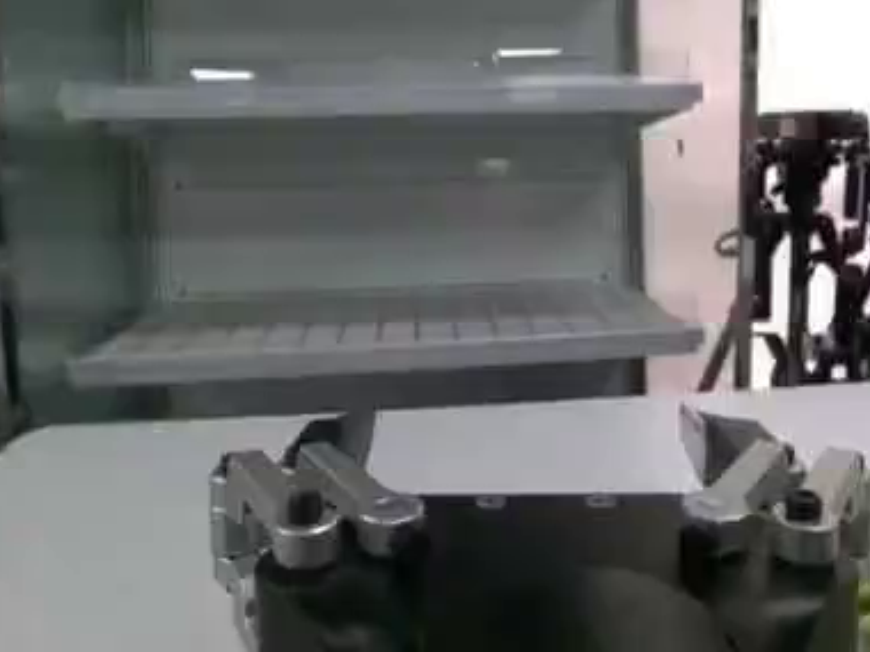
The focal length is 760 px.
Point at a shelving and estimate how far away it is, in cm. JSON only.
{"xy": [287, 335], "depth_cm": 114.9}
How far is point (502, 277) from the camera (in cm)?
146.4
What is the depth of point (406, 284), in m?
1.44
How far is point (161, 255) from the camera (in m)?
1.38
